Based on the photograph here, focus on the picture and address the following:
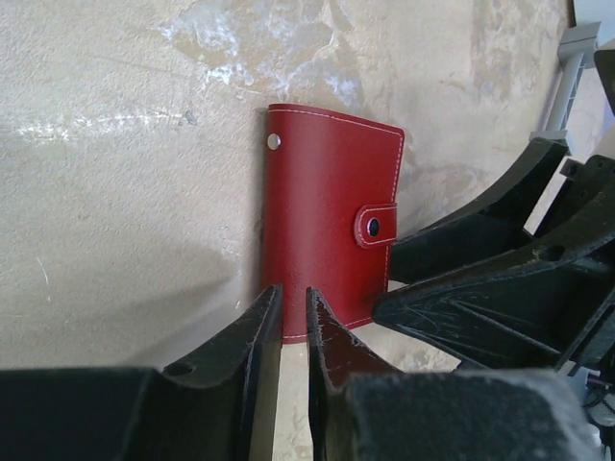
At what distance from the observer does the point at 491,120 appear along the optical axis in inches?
12.10

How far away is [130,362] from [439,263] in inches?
6.45

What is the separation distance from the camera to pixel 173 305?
0.149 meters

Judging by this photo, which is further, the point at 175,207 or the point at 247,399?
the point at 175,207

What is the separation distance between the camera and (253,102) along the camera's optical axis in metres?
0.160

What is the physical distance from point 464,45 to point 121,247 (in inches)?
10.25

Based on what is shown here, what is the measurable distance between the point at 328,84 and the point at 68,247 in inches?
5.28

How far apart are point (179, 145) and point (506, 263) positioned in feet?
0.463

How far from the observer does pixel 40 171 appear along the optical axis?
115mm

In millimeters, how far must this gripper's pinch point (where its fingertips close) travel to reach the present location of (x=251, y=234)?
37

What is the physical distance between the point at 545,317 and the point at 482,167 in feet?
0.584

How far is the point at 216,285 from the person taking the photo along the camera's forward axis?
0.160m

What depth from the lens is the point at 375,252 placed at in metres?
0.195

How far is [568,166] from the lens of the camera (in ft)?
0.652

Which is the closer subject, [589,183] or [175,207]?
[175,207]

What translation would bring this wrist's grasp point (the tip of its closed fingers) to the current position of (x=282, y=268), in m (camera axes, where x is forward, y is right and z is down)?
(0.018, -0.006, -0.009)

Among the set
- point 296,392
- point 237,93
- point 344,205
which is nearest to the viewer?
point 237,93

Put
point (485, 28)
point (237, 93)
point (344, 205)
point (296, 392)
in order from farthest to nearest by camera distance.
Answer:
point (485, 28)
point (296, 392)
point (344, 205)
point (237, 93)

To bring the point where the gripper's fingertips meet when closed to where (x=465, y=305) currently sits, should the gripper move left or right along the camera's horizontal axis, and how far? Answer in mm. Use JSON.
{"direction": "right", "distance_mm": 76}

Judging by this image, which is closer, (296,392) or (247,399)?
(247,399)

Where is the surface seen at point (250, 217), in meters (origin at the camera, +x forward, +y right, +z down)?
(0.167, -0.028, -0.007)

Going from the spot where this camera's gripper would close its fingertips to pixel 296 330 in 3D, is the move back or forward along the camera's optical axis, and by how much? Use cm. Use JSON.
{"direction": "forward", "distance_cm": 2.2}

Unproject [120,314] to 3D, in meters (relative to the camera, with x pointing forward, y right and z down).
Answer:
(0.136, -0.071, 0.030)

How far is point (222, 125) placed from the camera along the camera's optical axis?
0.500 feet

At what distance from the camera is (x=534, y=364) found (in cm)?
16.7

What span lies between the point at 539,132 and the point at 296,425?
0.345 meters

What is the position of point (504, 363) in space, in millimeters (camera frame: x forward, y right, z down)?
(172, 88, 60)
